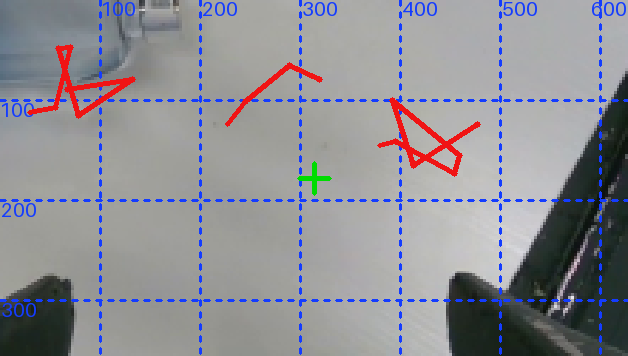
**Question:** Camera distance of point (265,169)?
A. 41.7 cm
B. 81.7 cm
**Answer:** A

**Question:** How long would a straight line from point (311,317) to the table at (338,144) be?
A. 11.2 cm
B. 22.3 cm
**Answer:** A

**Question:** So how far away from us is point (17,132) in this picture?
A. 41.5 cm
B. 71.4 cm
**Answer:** A

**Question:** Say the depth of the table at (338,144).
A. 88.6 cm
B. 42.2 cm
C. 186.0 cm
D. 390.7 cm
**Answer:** B

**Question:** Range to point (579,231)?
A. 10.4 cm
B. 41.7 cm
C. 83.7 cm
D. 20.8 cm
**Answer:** B

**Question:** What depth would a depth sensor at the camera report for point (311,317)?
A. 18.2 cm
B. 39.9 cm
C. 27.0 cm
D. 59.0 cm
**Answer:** B

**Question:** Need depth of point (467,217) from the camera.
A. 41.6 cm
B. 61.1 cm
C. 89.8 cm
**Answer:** A

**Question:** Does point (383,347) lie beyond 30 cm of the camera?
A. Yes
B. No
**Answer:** A

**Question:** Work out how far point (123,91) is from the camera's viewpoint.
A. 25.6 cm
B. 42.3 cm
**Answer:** B

